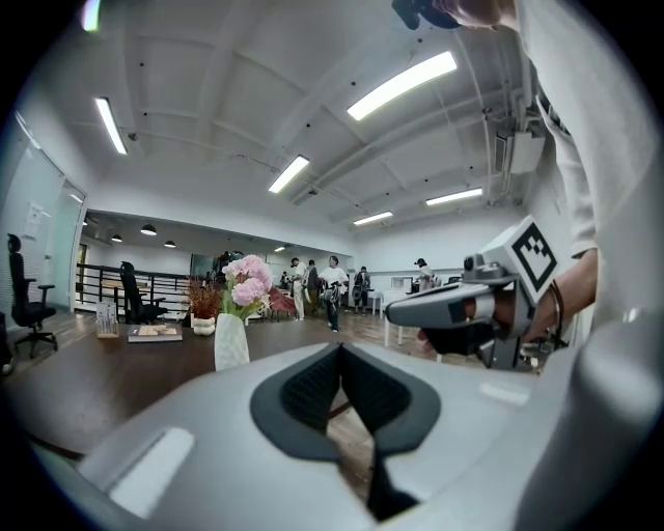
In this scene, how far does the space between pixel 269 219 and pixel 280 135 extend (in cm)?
218.6

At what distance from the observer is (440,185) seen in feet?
10.216

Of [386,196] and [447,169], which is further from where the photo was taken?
[386,196]

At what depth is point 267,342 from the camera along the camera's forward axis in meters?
0.627

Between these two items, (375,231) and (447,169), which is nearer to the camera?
(447,169)

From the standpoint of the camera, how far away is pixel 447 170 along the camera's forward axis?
9.199 ft

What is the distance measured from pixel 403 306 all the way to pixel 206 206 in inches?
170.44

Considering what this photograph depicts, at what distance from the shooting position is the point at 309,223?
193.33 inches

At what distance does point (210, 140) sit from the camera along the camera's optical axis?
2.191 metres

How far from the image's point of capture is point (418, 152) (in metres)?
2.511

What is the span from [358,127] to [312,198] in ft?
8.002

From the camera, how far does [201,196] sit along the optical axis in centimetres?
280.4

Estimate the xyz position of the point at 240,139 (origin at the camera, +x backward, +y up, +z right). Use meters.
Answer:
(-2.377, 2.549, -1.917)

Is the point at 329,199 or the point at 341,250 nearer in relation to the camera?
the point at 329,199

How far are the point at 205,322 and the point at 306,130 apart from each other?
10.564ft

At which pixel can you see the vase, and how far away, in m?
(230, 343), 0.256 m

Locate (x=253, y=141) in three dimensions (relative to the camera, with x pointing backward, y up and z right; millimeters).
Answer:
(-2486, 2518, -1651)

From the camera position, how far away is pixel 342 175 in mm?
3199
